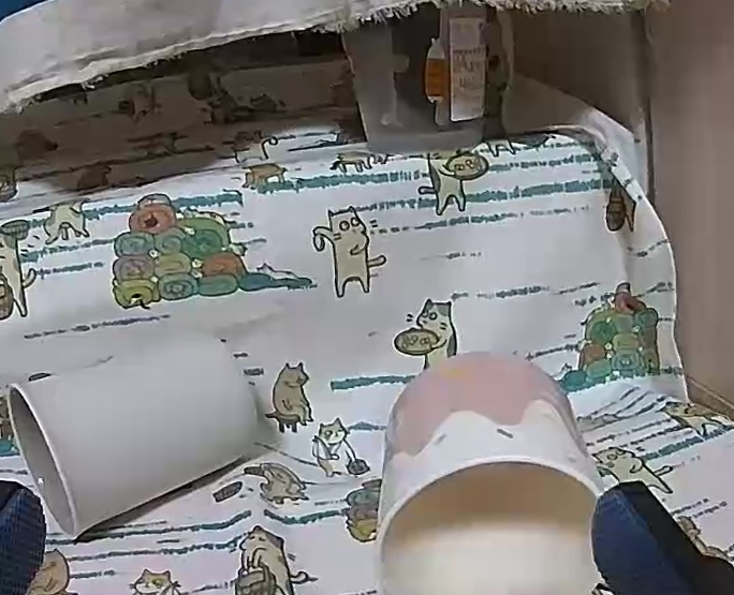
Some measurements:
Question: What distance separates the spot at column 87, row 142 from the camera (inches)? Round it.
Answer: Approx. 18 in.

Question: Estimate, in the real 3D scene, the distance from the spot at column 444, row 292 to the spot at column 662, row 536. In inches, please. Round it.
Answer: Approx. 12 in.

Question: From where this photo was taken, how far away is the spot at column 25, row 233 (inches)? Round it.
Answer: Approx. 13 in.

